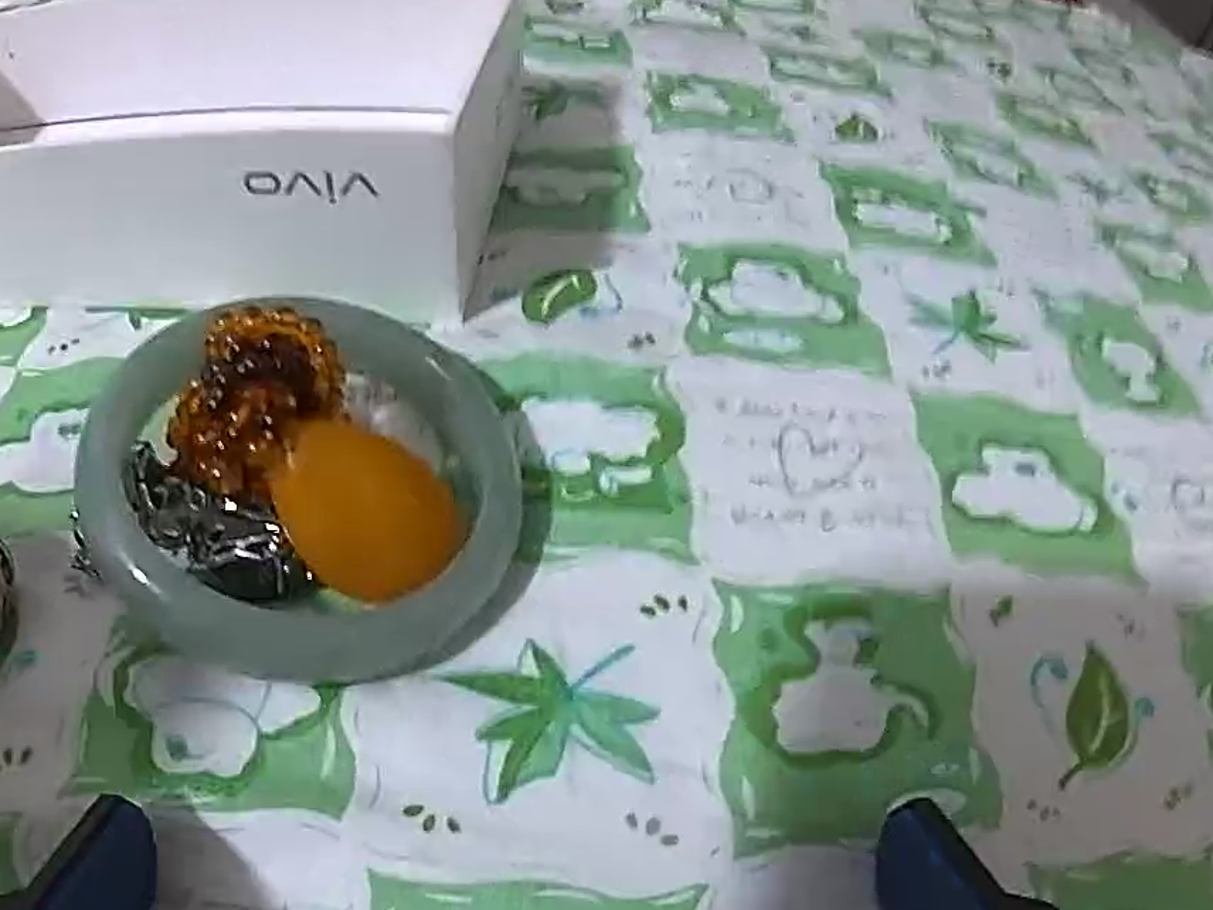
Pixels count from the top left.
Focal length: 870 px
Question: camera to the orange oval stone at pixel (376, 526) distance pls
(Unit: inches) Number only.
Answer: 4.9

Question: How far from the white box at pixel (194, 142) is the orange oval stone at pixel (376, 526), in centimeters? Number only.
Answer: 8.6

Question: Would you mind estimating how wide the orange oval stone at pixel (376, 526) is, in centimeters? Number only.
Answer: 2.8

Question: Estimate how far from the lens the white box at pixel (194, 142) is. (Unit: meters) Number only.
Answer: 0.142

